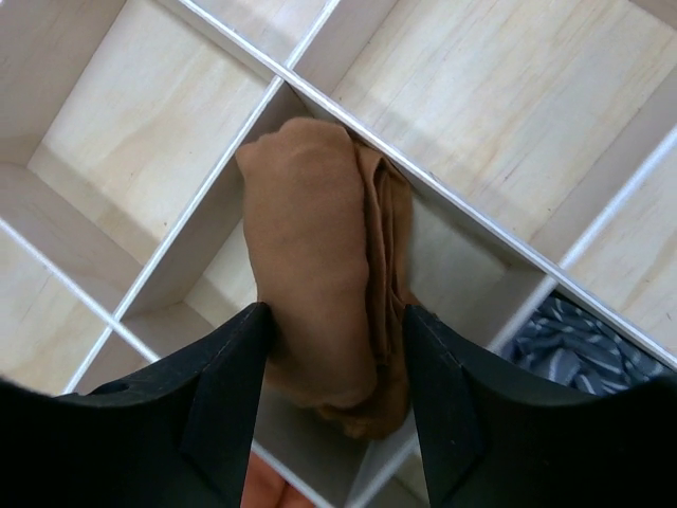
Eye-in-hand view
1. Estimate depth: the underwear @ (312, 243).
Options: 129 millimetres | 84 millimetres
129 millimetres
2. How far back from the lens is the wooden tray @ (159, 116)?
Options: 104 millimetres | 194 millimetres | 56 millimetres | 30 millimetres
194 millimetres
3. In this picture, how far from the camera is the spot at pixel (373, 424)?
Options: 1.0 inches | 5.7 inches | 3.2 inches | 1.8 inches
5.7 inches
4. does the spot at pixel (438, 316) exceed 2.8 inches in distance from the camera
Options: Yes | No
Yes
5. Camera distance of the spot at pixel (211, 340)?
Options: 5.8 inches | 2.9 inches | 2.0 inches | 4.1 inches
4.1 inches
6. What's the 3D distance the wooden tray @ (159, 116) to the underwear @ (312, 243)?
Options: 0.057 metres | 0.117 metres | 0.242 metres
0.117 metres
